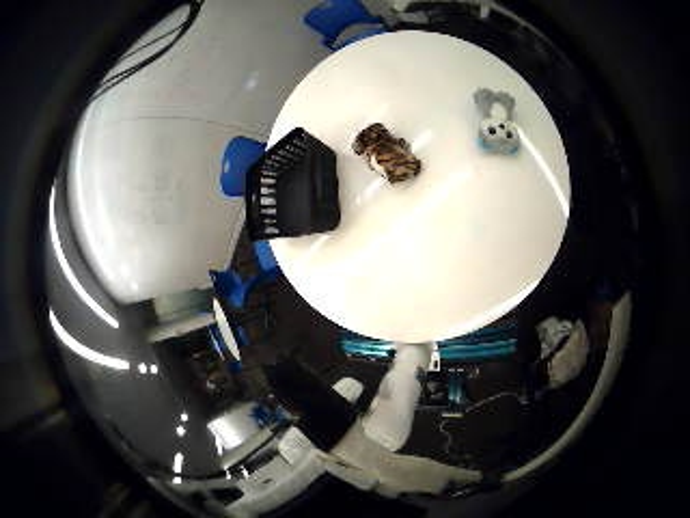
Is the point at 352,294 located more distant from the camera compared to the point at 261,348? Format: JSON Answer: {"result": false}
Please tell me whether the point at 264,361 or the point at 315,128 is farther from the camera. Format: JSON Answer: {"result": "point at 264,361"}
Tell me which of the point at 264,165 and the point at 423,376 sits nearer to the lens. Format: JSON Answer: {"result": "point at 423,376"}
I'd like the distance from the camera to the point at 393,124. In centimetres, please. Round it. Format: JSON Answer: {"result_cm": 33}
The point at 352,294 from the point at 315,128, distance, in centimetres? Round it. Format: JSON Answer: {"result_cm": 57}
